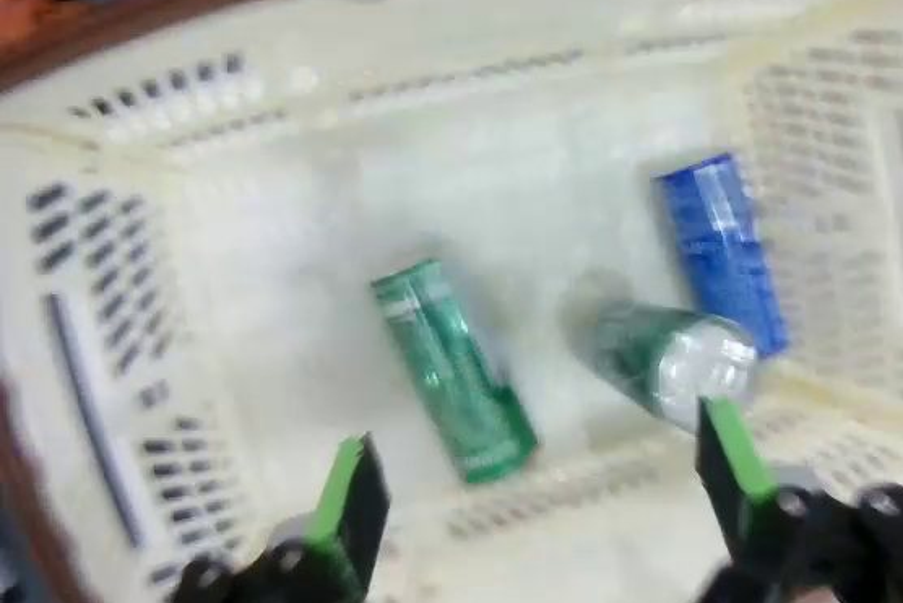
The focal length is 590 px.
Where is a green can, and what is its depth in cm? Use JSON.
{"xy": [452, 371], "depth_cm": 30.9}
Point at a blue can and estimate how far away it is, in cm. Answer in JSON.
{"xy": [725, 247], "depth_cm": 32.5}
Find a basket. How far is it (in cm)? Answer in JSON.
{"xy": [195, 186], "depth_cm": 30.6}
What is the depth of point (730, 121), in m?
0.362
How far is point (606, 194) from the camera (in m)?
0.357
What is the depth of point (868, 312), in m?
0.283
